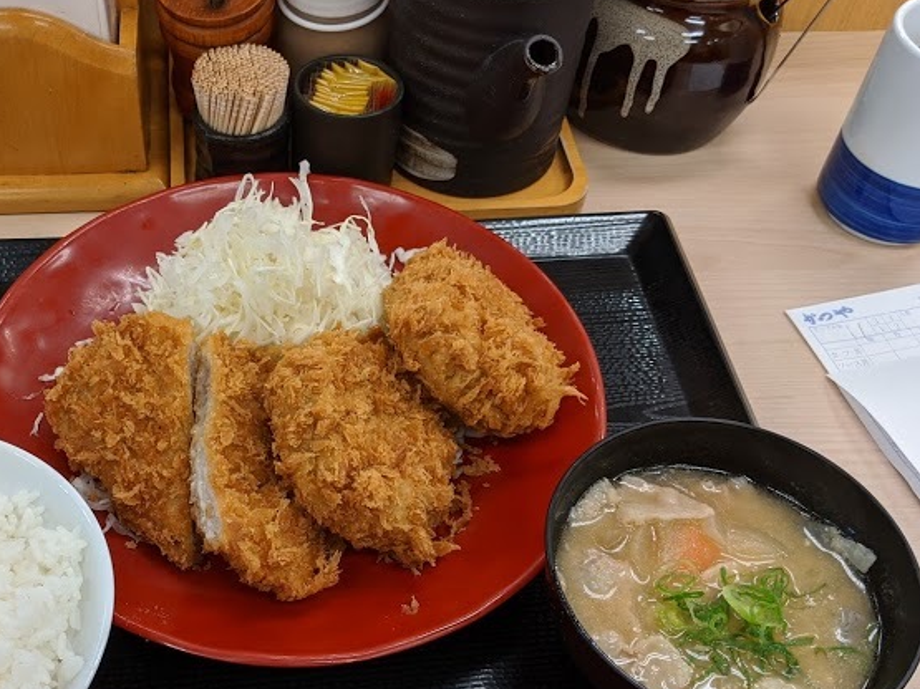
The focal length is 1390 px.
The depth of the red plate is 48.6 centimeters.
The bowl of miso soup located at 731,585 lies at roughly 45.0 centimeters from the camera.
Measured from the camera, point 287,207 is 57.0 centimeters away.
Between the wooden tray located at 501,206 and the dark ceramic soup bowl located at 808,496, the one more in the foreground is the dark ceramic soup bowl.
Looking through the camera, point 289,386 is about 48.9 centimeters away.
